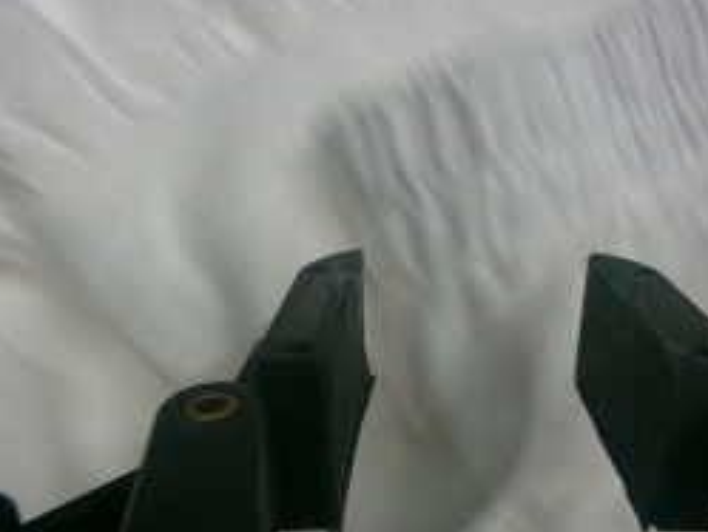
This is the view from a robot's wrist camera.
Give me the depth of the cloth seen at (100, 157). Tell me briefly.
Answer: Around 22.5 cm.
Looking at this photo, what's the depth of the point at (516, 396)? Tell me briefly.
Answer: Depth: 18.0 cm.
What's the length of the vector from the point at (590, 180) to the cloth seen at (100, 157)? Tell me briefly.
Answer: About 18.0 cm, straight-line.
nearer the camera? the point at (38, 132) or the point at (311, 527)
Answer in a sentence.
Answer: The point at (311, 527) is in front.
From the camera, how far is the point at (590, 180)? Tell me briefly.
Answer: 23.6 cm.
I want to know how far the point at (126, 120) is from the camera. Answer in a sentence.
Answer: It's roughly 23.8 cm from the lens.
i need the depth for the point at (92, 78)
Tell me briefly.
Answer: About 25.1 cm from the camera.
